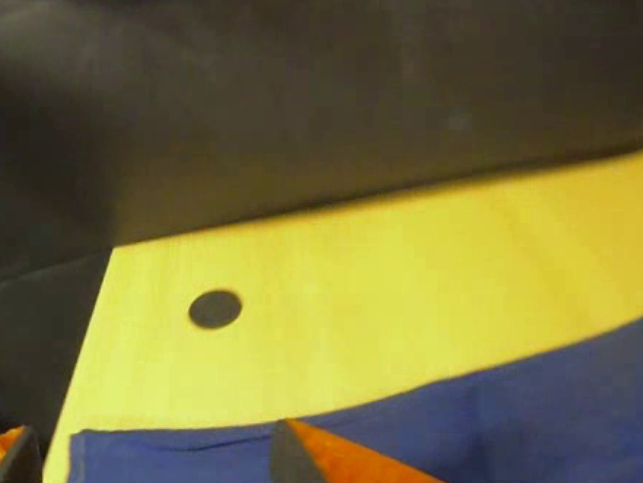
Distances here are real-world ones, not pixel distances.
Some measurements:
The spot at <365, 29> lies at a distance from the spot at <210, 445> of about 48.5 centimetres.
Going straight from the spot at <357, 51> to the spot at <394, 72> covers 4.9 centimetres.
The spot at <210, 445> lies at roughly 34.2 centimetres from the camera.
The range from the camera to the spot at <213, 78> is 48.4 centimetres.
The z-distance from the camera to the spot at <127, 473> is 32.1 centimetres.
Between the spot at <384, 152> and the spot at <365, 29>, the object deeper in the scene is the spot at <384, 152>.
The camera sees the spot at <357, 51> at a depth of 48.4 centimetres.
